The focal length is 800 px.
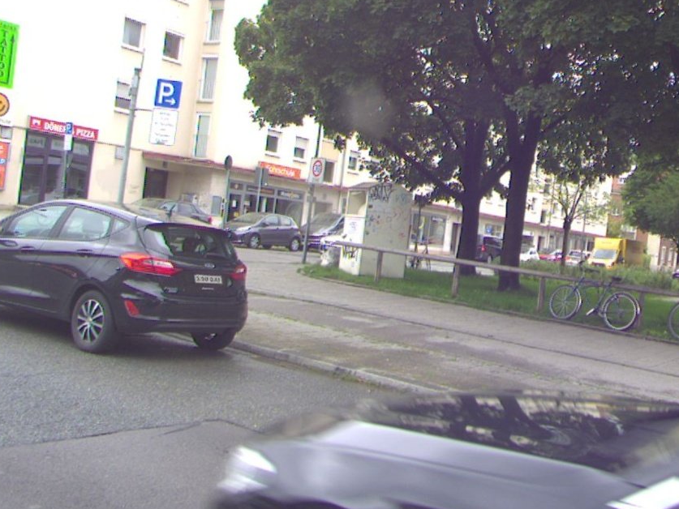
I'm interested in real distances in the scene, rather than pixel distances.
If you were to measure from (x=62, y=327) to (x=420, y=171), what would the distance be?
582 inches

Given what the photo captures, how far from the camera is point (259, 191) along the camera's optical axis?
41716mm

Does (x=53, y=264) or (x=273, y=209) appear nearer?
(x=53, y=264)

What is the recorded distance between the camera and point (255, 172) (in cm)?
4135

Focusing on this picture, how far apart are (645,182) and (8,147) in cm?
3538

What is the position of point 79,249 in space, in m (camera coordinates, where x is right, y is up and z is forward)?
(-2.54, 0.05, 8.67)

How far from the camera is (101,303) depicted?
8369mm

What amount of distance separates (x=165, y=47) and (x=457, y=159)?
19.7 meters

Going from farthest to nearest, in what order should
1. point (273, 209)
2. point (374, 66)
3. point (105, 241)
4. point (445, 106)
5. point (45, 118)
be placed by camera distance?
point (273, 209), point (45, 118), point (445, 106), point (374, 66), point (105, 241)

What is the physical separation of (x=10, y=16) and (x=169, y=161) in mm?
8869

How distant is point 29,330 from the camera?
31.2 feet

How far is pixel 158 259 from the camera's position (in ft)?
27.3

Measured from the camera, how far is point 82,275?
28.1ft

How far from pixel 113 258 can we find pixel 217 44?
32.9m

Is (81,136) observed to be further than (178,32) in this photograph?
No

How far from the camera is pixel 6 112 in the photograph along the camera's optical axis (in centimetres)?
3351

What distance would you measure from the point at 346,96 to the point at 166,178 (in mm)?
23436

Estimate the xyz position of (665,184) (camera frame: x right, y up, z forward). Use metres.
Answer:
(19.82, 4.11, 46.14)

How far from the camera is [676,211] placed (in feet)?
125

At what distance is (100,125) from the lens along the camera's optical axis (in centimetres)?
3682

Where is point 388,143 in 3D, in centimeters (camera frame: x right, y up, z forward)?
(145, 304, 2280)

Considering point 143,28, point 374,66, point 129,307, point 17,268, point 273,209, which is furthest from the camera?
point 273,209

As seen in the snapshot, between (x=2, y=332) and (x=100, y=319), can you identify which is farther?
(x=2, y=332)
